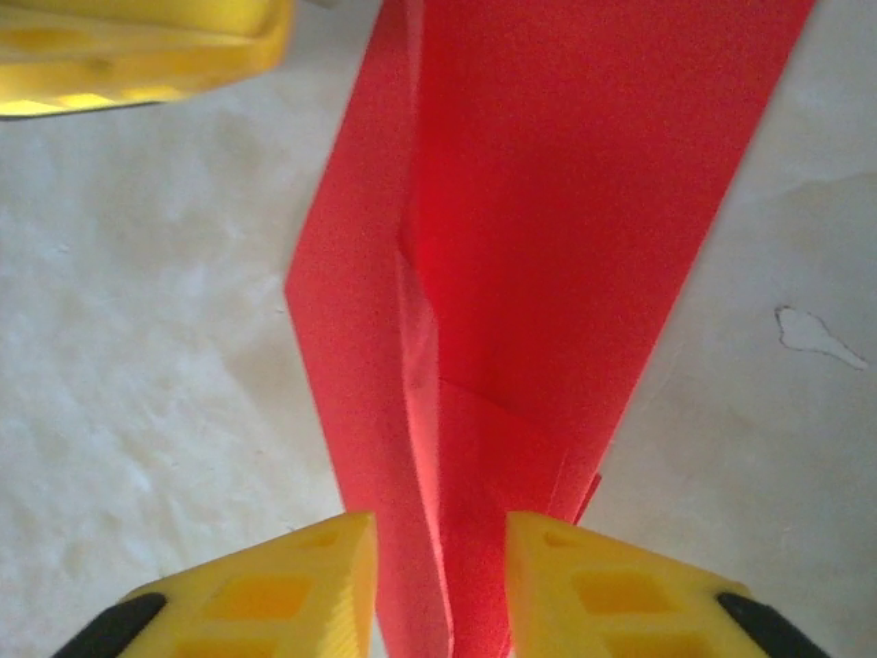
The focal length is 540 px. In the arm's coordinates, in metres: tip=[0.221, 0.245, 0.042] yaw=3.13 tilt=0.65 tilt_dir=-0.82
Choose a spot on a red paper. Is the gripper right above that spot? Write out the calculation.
Red paper: at (535, 161)
Spot straight below the gripper: (509, 489)
Error right in the picture ≈ 0.007 m
Error up in the picture ≈ 0.074 m
Picture right, in the arm's axes = (cos(yaw), sin(yaw)) = (cos(3.13), sin(3.13)) = (-1.000, 0.012)
Picture up, in the arm's axes = (-sin(yaw), cos(yaw)) = (-0.012, -1.000)
Move = error right * picture right + error up * picture up = 0.007 * (-1.000, 0.012) + 0.074 * (-0.012, -1.000) = (-0.008, -0.074) m
Target = tip + move = (0.221, 0.245) + (-0.008, -0.074) = (0.213, 0.171) m
Length of the move = sqrt((-0.008)^2 + (-0.074)^2) = 0.074 m
Lined up (within 0.02 m)? 0.074 >= 0.02, so no
